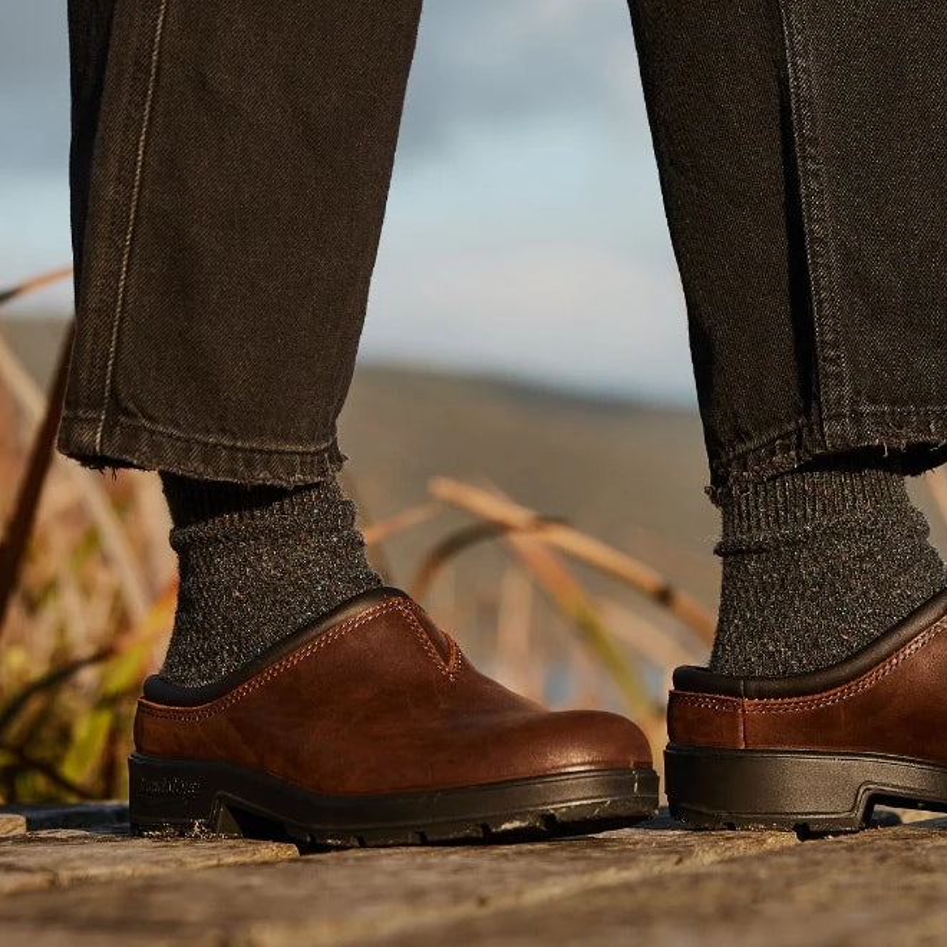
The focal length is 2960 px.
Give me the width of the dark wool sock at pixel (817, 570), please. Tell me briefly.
0.09 m wide.
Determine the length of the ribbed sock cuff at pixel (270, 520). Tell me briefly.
About 0.09 m.
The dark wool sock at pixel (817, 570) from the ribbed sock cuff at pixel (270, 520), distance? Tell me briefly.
Around 0.25 m.
